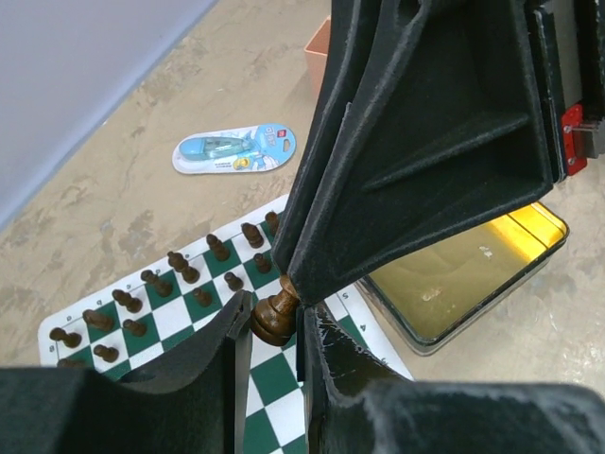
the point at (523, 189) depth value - 117 mm
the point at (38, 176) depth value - 593 mm
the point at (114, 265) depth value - 482 mm
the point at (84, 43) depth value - 592 mm
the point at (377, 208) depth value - 116 mm
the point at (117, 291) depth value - 415 mm
